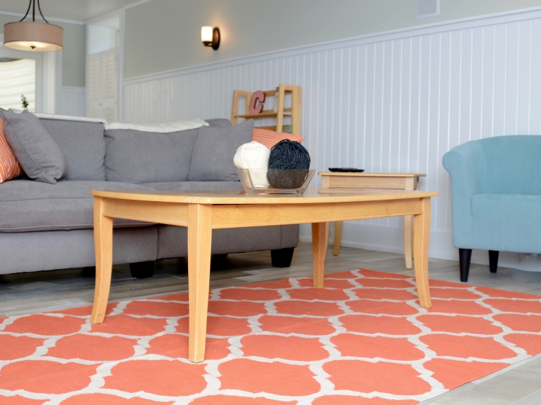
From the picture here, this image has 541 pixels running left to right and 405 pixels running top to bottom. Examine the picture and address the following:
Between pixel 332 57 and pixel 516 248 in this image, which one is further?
pixel 332 57

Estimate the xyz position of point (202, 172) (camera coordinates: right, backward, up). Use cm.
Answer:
(-42, -376, 18)

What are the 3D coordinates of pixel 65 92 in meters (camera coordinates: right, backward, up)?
(-2.65, -7.87, 1.42)

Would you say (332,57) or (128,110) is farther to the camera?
(128,110)

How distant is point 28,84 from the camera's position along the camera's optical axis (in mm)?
7996

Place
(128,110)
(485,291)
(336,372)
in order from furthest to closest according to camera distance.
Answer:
(128,110)
(485,291)
(336,372)

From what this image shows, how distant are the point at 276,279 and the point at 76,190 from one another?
3.66 feet

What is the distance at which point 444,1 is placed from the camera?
409 cm

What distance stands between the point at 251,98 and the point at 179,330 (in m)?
3.49

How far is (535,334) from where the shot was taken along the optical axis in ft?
7.19

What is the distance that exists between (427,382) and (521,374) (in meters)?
0.31

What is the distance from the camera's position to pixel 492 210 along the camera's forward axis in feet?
10.5

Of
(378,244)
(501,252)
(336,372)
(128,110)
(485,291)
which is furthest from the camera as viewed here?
(128,110)

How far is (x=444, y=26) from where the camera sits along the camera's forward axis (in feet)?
13.4

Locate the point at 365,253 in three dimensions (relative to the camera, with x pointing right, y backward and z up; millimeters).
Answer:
(684, -4366, -365)

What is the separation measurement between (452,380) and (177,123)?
2.74 meters

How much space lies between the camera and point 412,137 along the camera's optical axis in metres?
4.30

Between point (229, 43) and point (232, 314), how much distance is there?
389 cm

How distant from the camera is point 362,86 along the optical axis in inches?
182

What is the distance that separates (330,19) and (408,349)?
3433 millimetres

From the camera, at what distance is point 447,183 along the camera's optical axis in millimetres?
4137

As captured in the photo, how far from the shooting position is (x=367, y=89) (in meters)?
4.58

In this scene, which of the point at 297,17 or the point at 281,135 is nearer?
the point at 281,135
